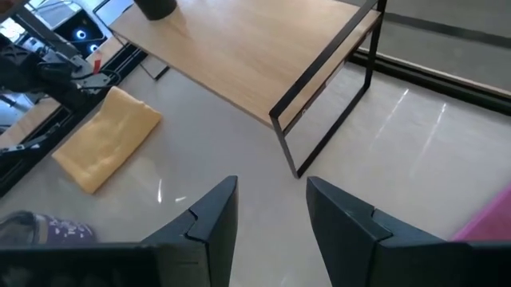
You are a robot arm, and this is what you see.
Edge to edge, the yellow cloth seen at <97, 150> spans 7.3 inches.
The image puts the yellow cloth seen at <97, 150> at a depth of 19.6 inches.
